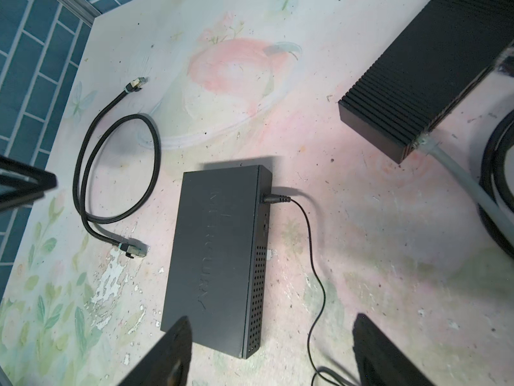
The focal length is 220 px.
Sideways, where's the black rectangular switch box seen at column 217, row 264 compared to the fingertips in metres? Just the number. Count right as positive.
-0.048
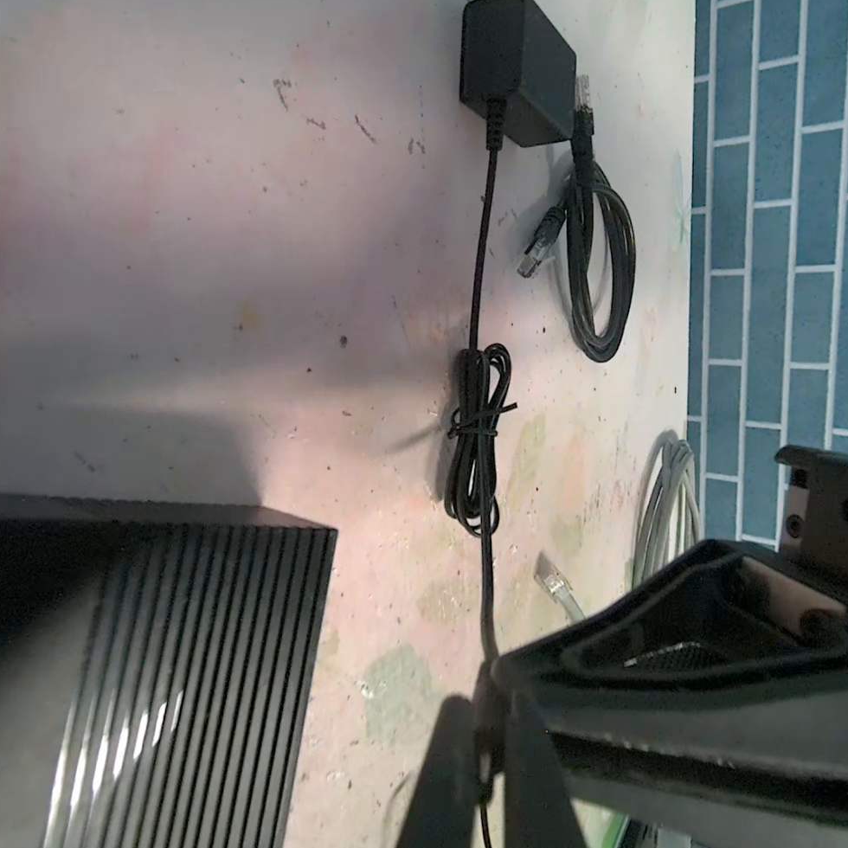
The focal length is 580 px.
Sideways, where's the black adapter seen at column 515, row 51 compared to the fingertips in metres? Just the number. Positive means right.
0.014
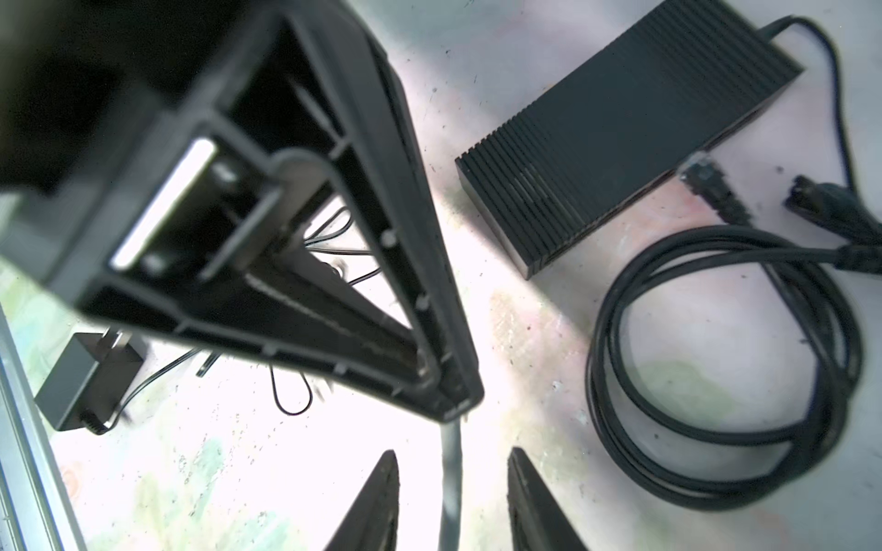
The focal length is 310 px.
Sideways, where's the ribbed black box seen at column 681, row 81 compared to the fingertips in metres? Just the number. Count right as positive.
0.111
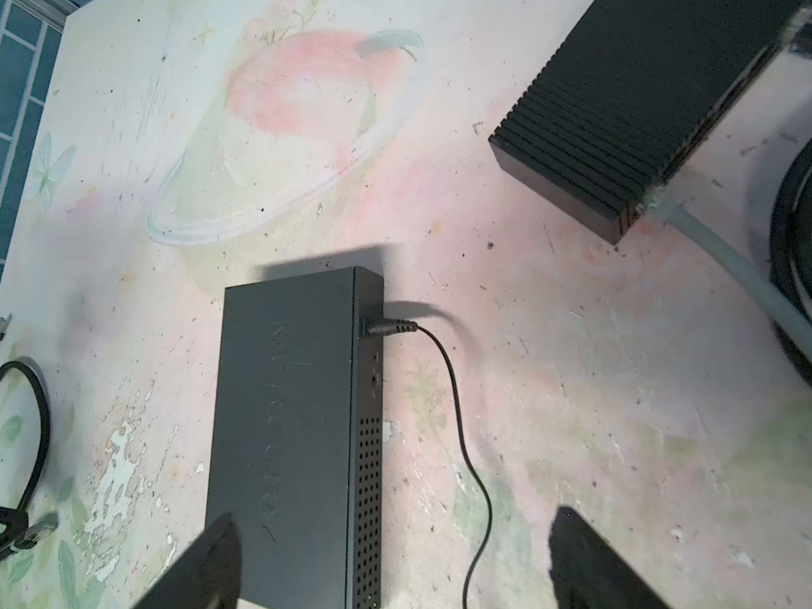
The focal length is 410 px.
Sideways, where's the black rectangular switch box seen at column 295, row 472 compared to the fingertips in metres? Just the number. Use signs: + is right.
-0.046
